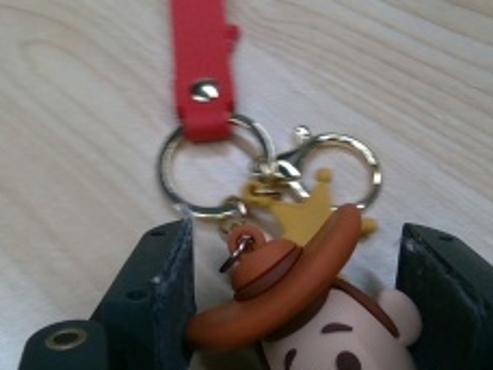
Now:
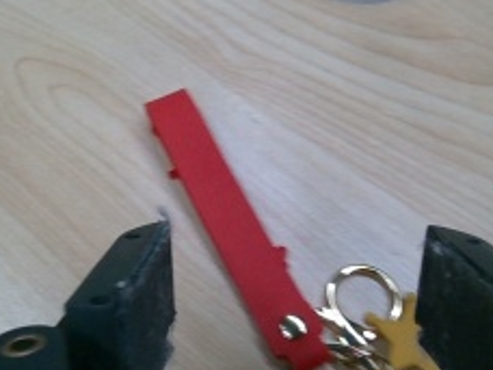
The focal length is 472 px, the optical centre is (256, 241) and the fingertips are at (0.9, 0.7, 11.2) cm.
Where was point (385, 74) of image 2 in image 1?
[466, 32]
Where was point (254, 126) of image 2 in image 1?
[295, 99]
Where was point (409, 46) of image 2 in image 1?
out of view
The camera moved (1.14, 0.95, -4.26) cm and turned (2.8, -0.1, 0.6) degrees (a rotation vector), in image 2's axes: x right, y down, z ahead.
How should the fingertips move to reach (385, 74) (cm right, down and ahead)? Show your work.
Match in image 1: (466, 32)
Lens distortion: small
Corrected for the turn = (466, 32) rotated by (-2.8, 0.1, -0.6) degrees = (461, 57)
Disparity in x = 461 - 385 = 76 px
Pixels from centre = 461 - 256 = 205 px
Depth = (focal length × move right - pixels from centre × move ahead) / disparity = (472 × 1.14 - 205 × (-4.26)) / 76 = (538.08 - (-873.3)) / 76 = 1411.38 / 76 = 18.6 cm
Right of the camera = (x - centre x) × depth / focal length = (385 - 256) × 18.6 / 472 = 5.1 cm
Down from the camera = (y - centre y) × depth / focal length = (74 - 241) × 18.6 / 472 = -6.6 cm
From the fingertips = (right, down, depth) - fingertips = (5.1, -6.6, 18.6) - (0.9, 0.7, 11.2) = (4.2, -7.3, 7.4) cm
Between the fingers? no
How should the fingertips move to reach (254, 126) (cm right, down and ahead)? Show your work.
Match in image 1: (295, 99)
Lens distortion: small
Corrected for the turn = (295, 99) rotated by (-2.8, 0.1, -0.6) degrees = (294, 123)
Disparity in x = 294 - 254 = 40 px
Pixels from centre = 294 - 256 = 38 px
Depth = (focal length × move right - pixels from centre × move ahead) / disparity = (472 × 1.14 - 38 × (-4.26)) / 40 = (538.08 - (-161.88)) / 40 = 699.96 / 40 = 17.5 cm
Right of the camera = (x - centre x) × depth / focal length = (254 - 256) × 17.5 / 472 = -0.1 cm
Down from the camera = (y - centre y) × depth / focal length = (126 - 241) × 17.5 / 472 = -4.3 cm
From the fingertips = (right, down, depth) - fingertips = (-0.1, -4.3, 17.5) - (0.9, 0.7, 11.2) = (-1.0, -5.0, 6.3) cm
Between the fingers? no
